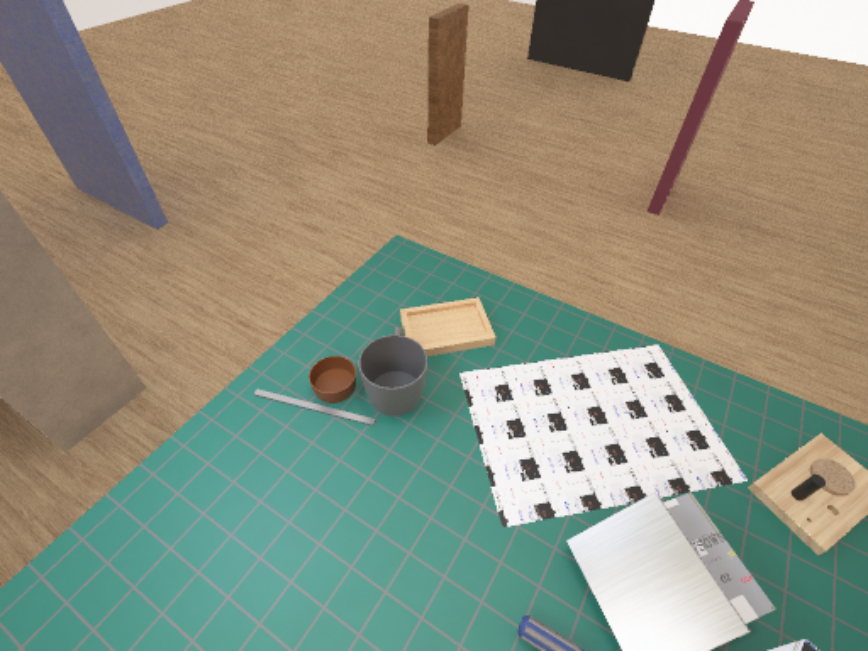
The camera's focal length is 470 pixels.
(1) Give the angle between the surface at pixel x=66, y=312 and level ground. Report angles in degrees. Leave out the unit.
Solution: 90
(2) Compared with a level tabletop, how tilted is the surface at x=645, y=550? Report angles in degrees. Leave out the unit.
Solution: 34
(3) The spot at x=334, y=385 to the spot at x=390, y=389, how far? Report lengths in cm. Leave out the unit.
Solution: 12
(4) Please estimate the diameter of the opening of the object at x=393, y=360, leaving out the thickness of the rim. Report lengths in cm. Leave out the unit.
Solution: 8
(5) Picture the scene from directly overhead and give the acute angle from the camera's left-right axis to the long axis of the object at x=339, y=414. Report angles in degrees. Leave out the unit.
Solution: 15
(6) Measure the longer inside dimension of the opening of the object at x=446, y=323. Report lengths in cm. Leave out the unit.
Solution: 11
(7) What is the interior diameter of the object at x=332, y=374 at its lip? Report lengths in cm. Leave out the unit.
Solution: 6
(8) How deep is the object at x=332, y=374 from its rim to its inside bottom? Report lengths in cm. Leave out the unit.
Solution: 2
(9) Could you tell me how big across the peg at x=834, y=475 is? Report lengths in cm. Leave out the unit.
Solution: 4
